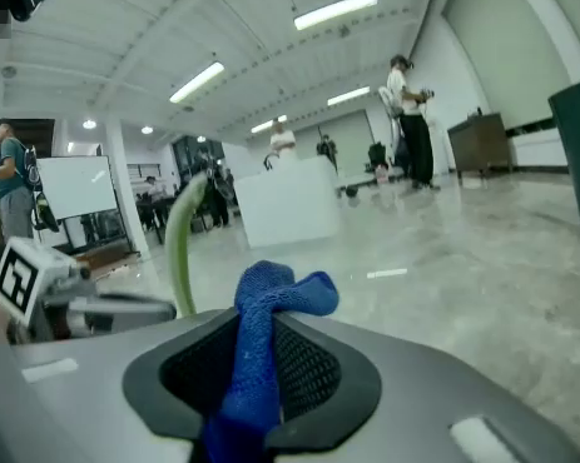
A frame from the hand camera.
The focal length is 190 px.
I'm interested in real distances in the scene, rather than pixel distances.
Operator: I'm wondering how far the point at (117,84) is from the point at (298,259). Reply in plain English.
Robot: My estimate is 11.3ft.
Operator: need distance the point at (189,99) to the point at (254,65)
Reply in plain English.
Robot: I get 5.0ft.
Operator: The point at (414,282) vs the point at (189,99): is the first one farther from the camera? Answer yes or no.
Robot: no
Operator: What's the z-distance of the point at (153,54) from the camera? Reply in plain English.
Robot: Estimated at 5.1ft.
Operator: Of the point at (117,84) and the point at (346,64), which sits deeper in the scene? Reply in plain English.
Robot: The point at (346,64) sits farther back.
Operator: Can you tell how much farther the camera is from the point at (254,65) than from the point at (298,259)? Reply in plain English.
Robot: By about 5.4ft.
